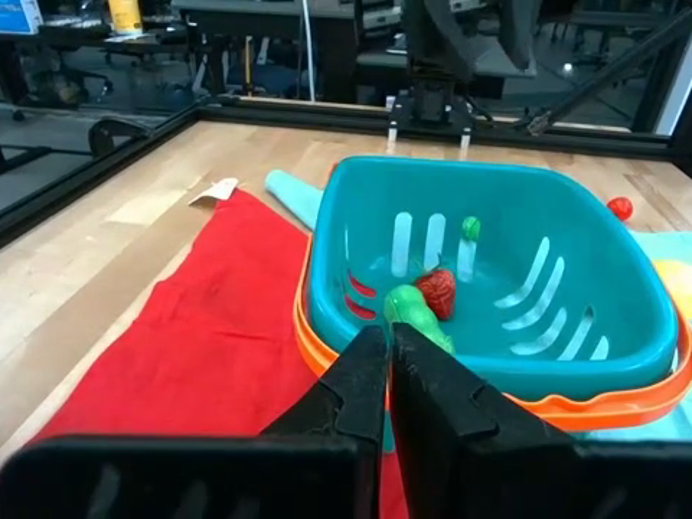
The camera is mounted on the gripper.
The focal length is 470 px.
In the photo, does the red cloth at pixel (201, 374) appear to the left of the hand?
Yes
can u tell if the strawberry at pixel (434, 283) is left or right of gripper
right
Which way to the green vegetable at pixel (408, 310) from the tool tip, left or right?
right
Determine the axial distance between the fingertips and the green vegetable at pixel (408, 310). Use cm. No need to be exact.
16
